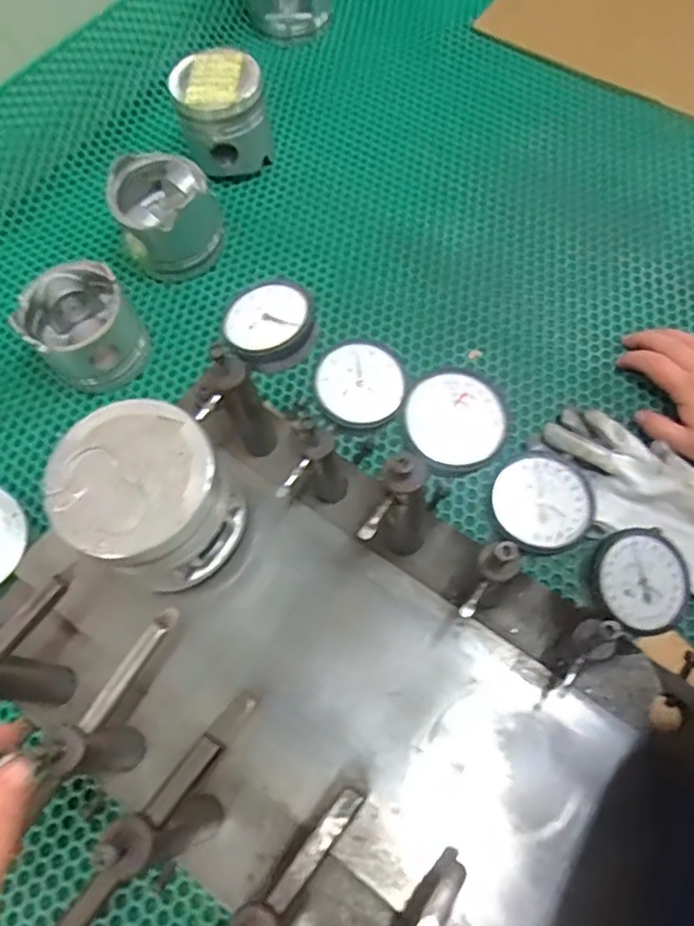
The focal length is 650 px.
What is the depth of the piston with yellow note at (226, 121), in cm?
69.5
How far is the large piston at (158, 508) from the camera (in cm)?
38.0
